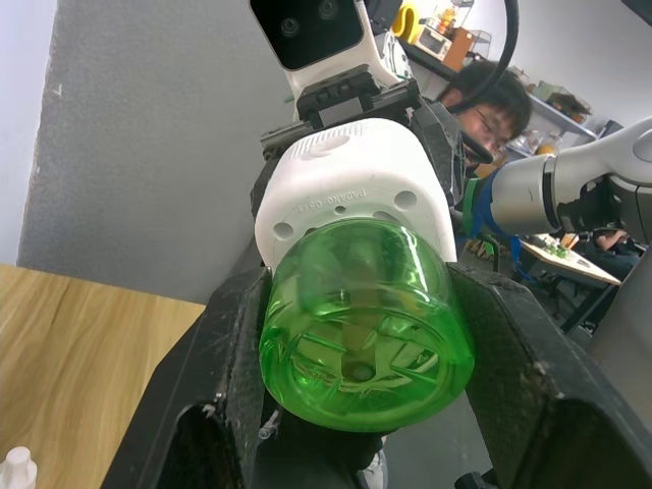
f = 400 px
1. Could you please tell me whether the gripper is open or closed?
The gripper is partly open, with its jaws spread around an object.
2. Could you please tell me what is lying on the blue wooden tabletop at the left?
The tabletop is actually a light brown wood colour, and a small white object is at its lower left edge.
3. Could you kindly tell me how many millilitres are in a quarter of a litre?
There are 250 millilitres in a quarter of a litre.
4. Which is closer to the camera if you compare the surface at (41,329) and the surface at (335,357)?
The surface at (335,357).
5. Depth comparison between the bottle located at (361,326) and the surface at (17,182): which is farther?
The surface at (17,182).
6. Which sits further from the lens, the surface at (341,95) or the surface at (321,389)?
The surface at (341,95).
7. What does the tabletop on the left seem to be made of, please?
Wood or wood laminate
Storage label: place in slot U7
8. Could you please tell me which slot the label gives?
Slot U7
